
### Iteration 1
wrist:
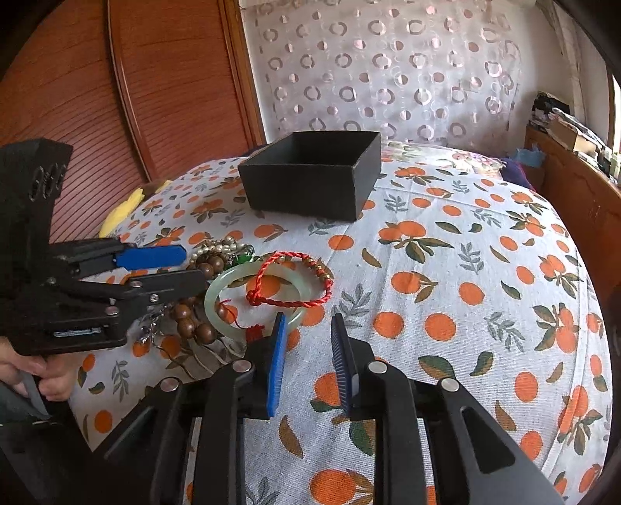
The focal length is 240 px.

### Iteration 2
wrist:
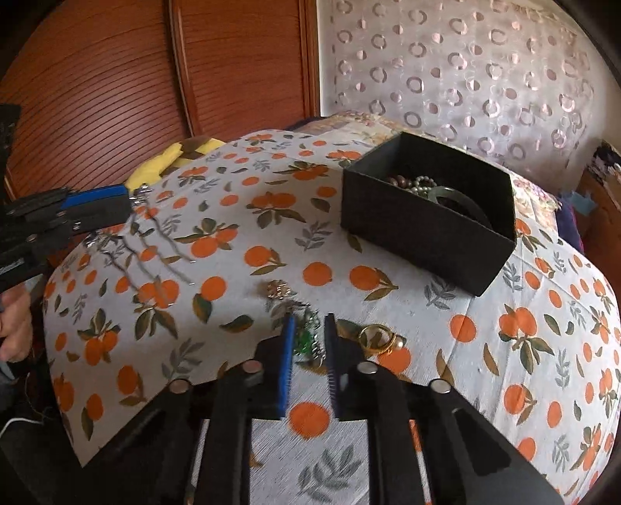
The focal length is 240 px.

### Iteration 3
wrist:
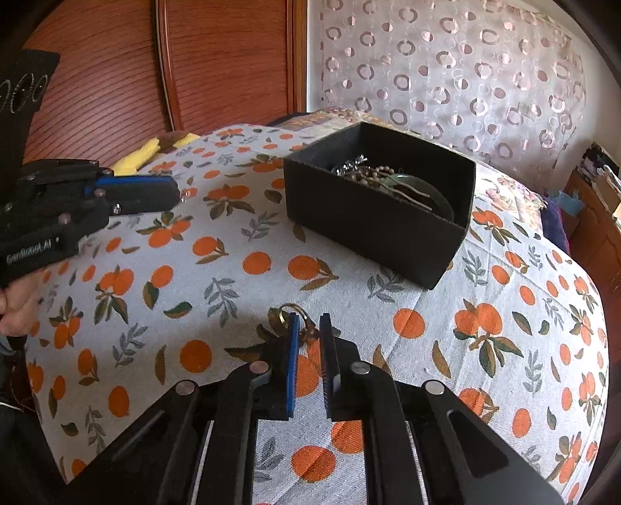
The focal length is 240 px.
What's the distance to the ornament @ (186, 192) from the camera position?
about 0.23 m
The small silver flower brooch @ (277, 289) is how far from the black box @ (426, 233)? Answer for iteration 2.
about 0.11 m
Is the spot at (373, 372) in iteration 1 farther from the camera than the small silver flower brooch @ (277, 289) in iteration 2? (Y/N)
N
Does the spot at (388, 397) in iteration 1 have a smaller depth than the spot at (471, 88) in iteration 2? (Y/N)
Y
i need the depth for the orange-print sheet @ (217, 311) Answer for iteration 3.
about 0.14 m
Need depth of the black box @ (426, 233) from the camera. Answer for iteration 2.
about 0.14 m
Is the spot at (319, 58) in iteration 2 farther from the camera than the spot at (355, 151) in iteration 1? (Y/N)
Y
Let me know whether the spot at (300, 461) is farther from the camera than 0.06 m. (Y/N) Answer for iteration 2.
Y
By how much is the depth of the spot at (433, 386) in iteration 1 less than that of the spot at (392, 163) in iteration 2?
0.15 m
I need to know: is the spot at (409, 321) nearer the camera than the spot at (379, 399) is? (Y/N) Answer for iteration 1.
N
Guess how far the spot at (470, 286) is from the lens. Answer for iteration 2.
about 0.14 m
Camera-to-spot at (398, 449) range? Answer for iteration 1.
about 0.04 m
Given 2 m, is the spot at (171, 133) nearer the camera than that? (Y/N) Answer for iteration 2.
Y
